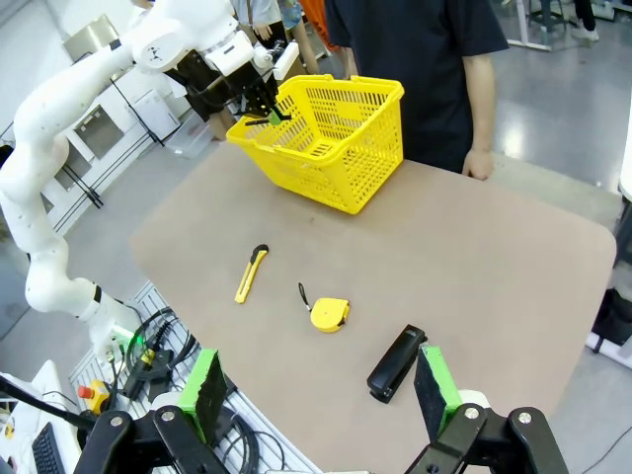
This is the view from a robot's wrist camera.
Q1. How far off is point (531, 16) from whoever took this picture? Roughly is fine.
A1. About 2.71 m

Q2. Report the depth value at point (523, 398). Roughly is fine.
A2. About 0.41 m

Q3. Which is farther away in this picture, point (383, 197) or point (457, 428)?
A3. Point (383, 197)

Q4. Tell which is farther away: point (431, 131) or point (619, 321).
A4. Point (619, 321)

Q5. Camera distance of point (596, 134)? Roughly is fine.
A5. About 1.71 m

